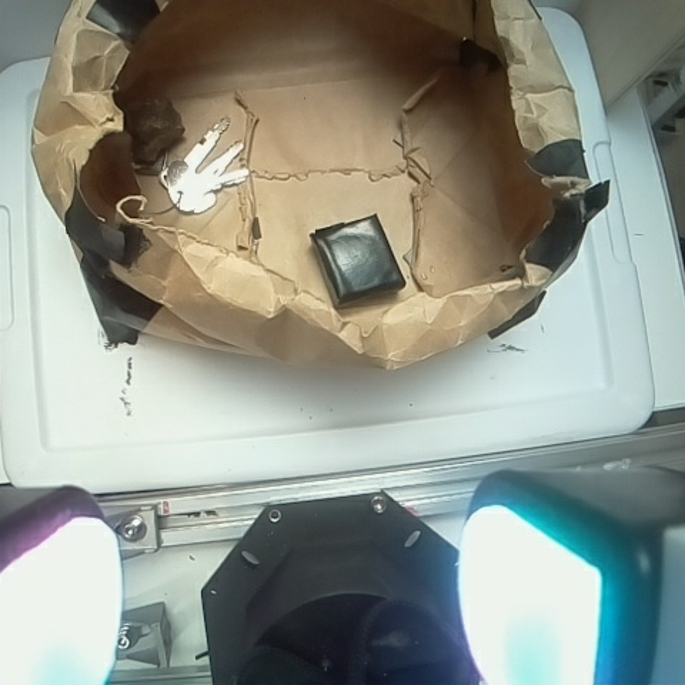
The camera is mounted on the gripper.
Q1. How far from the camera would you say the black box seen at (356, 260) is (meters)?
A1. Somewhere near 0.276 m.

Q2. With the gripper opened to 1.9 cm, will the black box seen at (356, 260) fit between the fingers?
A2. no

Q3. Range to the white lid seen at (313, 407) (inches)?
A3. Somewhere near 11.4 in.

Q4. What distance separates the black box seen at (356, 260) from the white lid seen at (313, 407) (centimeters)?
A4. Roughly 9.2 cm in a straight line.

